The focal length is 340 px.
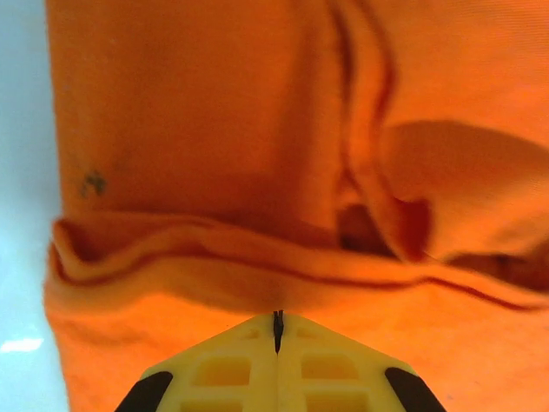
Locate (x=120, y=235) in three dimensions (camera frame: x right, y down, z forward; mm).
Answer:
(-40, 8, 88)

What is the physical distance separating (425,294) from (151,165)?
93 millimetres

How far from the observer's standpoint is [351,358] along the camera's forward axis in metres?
0.069

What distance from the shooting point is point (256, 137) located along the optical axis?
8.9cm

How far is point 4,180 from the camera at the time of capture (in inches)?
3.38

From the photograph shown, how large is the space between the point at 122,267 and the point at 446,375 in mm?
143

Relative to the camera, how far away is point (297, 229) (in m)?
0.095

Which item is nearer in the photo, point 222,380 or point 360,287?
point 222,380

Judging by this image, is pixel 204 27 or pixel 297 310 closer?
pixel 204 27

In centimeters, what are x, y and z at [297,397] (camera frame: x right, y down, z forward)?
(0.4, 3.1, 5.5)

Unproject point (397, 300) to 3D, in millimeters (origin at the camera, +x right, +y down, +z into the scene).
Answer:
(39, 30, 107)

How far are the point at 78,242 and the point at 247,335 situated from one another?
5.0cm

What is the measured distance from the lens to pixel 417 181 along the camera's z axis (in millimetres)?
95

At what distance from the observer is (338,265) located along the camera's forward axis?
9.7 cm

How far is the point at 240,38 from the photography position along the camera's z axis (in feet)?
0.261

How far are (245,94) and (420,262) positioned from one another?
2.74 inches

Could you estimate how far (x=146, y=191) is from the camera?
88 millimetres

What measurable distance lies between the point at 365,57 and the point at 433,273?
69 mm

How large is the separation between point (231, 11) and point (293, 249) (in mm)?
60

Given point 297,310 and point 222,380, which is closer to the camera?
point 222,380

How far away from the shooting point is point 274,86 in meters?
0.085
